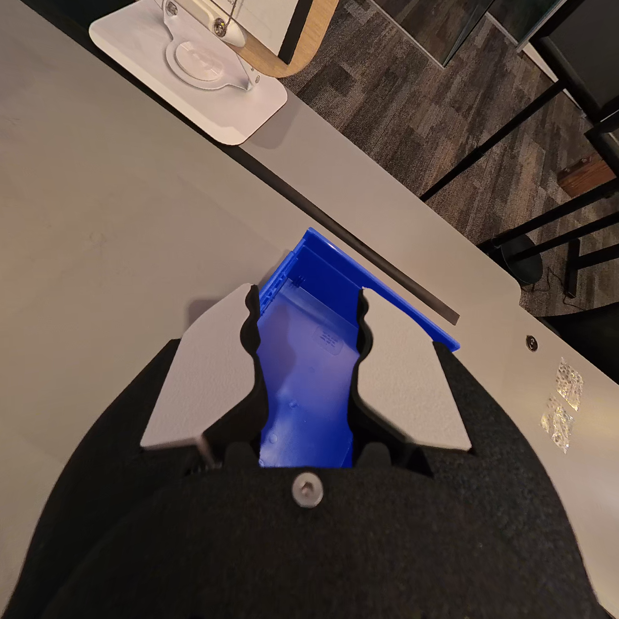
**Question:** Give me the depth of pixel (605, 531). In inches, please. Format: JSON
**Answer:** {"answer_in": 19.0}

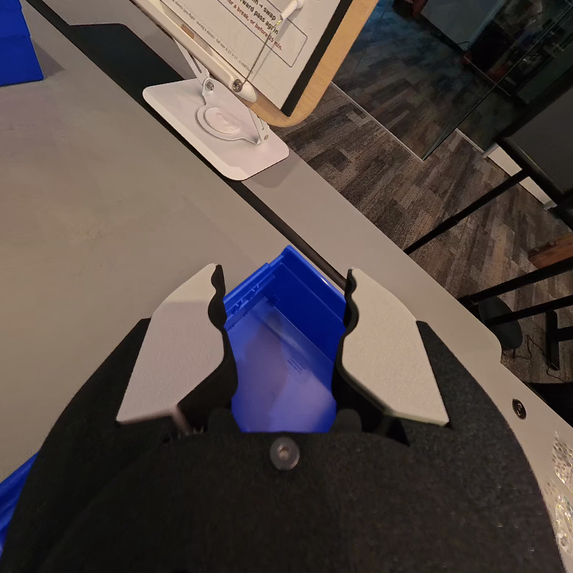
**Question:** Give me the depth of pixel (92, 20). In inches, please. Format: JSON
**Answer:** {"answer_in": 16.7}

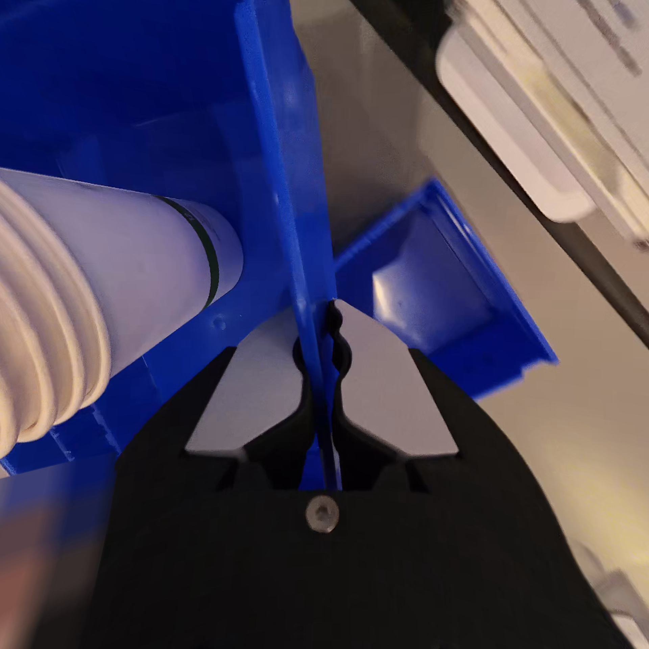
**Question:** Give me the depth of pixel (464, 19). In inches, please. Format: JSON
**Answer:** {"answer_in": 6.4}

